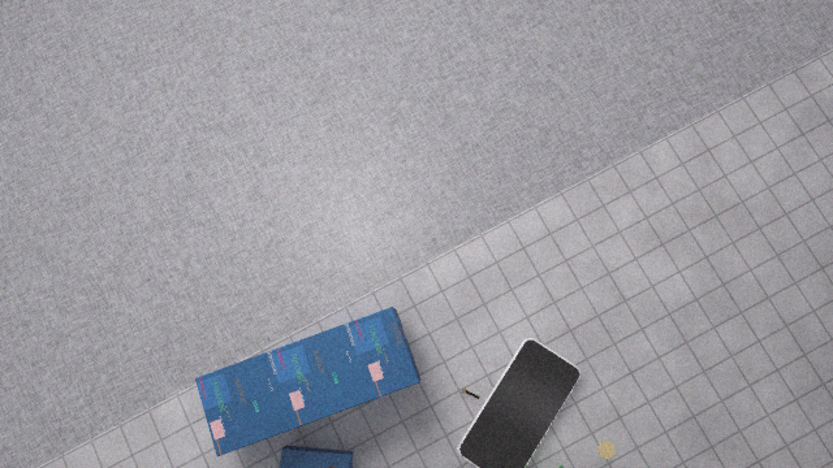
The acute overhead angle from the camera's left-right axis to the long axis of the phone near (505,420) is 56 deg.
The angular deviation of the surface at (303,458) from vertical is 89 deg.
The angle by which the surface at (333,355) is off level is 0 deg.
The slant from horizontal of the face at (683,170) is 0 deg.
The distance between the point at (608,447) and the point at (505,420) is 5 inches.
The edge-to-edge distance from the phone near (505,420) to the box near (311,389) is 3 inches.
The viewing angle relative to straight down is 11 deg.
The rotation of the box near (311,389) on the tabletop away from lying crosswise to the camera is 20 deg.
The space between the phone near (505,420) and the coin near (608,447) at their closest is 2 inches.
